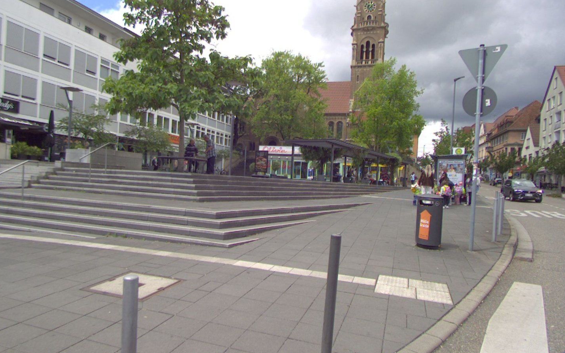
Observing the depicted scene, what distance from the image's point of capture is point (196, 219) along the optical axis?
813cm

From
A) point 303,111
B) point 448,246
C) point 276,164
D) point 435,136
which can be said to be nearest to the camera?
point 448,246

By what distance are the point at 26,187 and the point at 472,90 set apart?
13.1 m

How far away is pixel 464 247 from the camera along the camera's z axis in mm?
8299

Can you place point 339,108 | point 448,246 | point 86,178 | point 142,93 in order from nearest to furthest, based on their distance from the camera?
point 448,246
point 142,93
point 86,178
point 339,108

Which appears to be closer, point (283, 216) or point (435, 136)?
point (283, 216)

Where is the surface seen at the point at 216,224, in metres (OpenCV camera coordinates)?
(-1.38, 0.96, 8.00)

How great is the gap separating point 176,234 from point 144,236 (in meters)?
0.67

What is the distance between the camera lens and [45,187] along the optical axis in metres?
12.2

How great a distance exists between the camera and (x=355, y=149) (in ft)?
93.1

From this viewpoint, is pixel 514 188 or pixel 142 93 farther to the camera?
pixel 514 188

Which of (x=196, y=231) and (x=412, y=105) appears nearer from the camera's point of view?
(x=196, y=231)

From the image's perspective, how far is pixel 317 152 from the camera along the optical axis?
1152 inches

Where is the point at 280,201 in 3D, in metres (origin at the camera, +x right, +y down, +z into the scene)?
(-0.07, 0.77, 12.46)

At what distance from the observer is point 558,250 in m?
8.99

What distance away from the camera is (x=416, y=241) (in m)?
8.65

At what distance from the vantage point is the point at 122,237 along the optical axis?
7825 millimetres

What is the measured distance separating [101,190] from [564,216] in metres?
18.3

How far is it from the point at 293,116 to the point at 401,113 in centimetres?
1662

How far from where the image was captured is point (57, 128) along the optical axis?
96.8ft

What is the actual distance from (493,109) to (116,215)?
8.22 m

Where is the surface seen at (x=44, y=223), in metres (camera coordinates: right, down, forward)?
(-5.52, 1.05, 8.56)

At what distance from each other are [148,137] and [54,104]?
47.4 ft
